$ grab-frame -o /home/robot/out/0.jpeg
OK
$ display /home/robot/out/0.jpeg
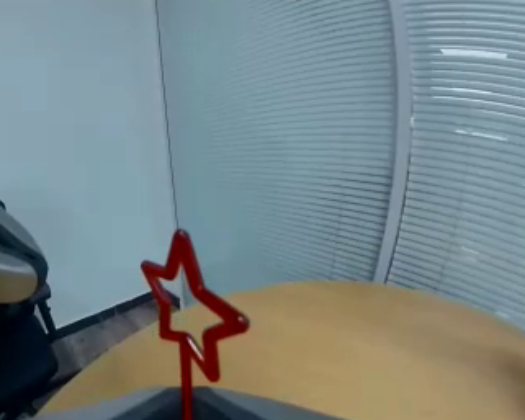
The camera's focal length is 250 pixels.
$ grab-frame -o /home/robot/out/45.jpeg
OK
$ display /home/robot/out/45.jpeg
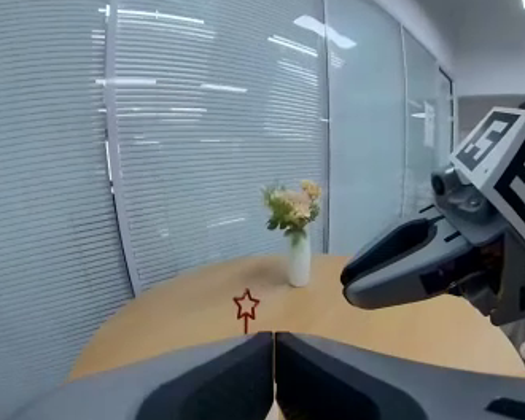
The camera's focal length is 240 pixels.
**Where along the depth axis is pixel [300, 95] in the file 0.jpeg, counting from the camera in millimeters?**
837

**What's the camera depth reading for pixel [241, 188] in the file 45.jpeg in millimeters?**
1059

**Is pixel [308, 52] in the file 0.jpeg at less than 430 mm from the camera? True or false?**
false

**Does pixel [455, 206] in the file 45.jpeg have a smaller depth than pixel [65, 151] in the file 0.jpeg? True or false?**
true

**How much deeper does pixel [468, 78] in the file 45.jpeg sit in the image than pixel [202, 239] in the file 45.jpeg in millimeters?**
1577

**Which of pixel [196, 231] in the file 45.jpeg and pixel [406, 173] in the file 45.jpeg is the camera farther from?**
pixel [406, 173] in the file 45.jpeg

